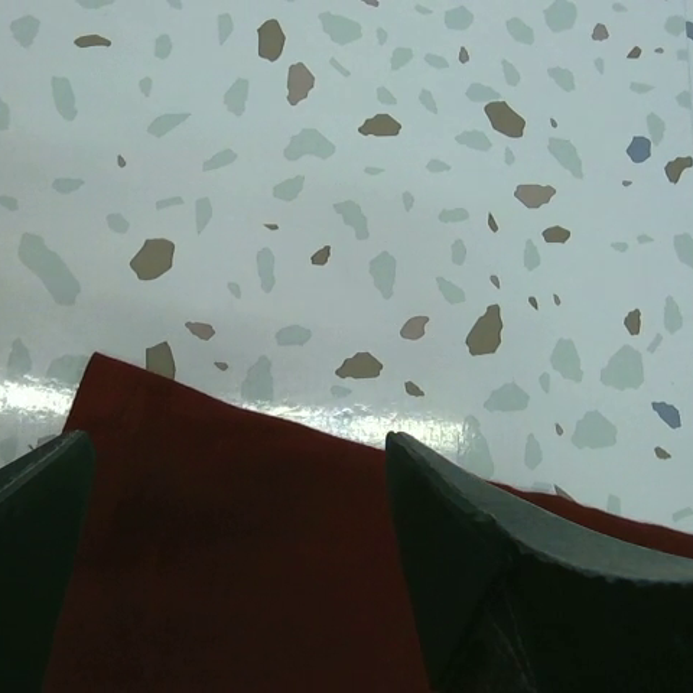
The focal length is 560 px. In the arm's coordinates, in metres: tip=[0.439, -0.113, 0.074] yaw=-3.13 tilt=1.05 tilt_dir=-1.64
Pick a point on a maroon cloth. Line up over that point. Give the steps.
Maroon cloth: pixel (237, 562)
Spot straight below the gripper: (218, 451)
Offset right in the image ≈ 0.007 m
Offset up in the image ≈ -0.039 m
Image right, in the arm's axes = (cos(yaw), sin(yaw)) = (cos(-3.13), sin(-3.13)) = (-1.000, -0.012)
Image up, in the arm's axes = (-sin(yaw), cos(yaw)) = (0.012, -1.000)
Move = offset right × image right + offset up × image up = 0.007 × (-1.000, -0.012) + (-0.039) × (0.012, -1.000) = (-0.007, 0.039) m
Goal = tip + move = (0.439, -0.113) + (-0.007, 0.039) = (0.432, -0.074) m
Length of the move = √((-0.007)² + 0.039²) = 0.040 m
Lined up before the move (within 0.02 m)? 0.040 ≥ 0.02, so no
